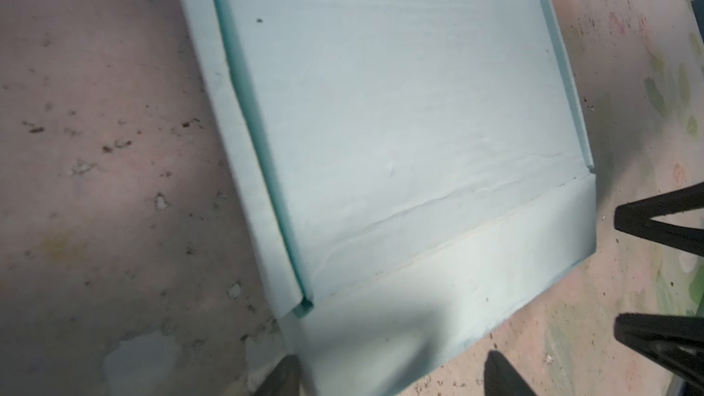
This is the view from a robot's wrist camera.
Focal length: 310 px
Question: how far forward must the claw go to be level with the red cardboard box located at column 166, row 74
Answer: I don't see the red cardboard box anywhere in the frame.

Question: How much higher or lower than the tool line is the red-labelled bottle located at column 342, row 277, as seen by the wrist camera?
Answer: The camera can't see the red-labelled bottle from here.

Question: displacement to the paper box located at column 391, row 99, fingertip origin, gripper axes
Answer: 0.2 cm right, 6.5 cm up and 4.4 cm forward in the hand's frame.

